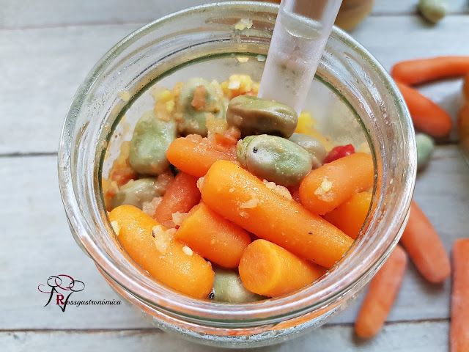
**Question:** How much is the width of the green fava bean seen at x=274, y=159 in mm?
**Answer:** 12

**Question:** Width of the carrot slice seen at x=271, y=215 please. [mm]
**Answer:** 12

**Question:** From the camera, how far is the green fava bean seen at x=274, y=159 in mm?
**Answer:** 201

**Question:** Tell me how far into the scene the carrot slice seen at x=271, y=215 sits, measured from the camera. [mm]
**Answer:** 198

